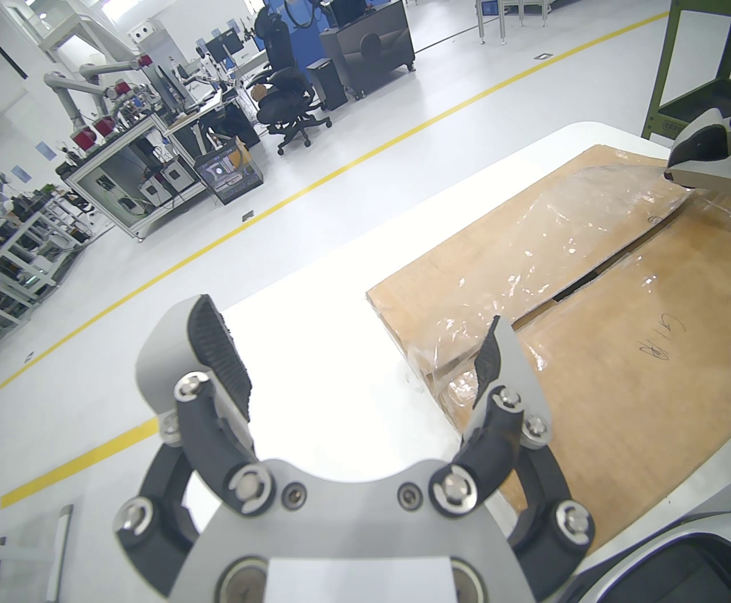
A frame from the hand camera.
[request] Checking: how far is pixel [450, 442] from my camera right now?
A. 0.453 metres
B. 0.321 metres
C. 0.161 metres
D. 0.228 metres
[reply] B. 0.321 metres
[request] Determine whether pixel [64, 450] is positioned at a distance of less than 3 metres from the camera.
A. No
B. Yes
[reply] B. Yes
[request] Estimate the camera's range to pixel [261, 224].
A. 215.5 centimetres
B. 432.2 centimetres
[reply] A. 215.5 centimetres
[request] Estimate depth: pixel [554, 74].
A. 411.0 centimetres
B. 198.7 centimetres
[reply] B. 198.7 centimetres
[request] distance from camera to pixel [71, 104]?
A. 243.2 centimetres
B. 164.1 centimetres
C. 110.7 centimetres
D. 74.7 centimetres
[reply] A. 243.2 centimetres
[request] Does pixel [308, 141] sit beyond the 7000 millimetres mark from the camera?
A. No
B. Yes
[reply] A. No
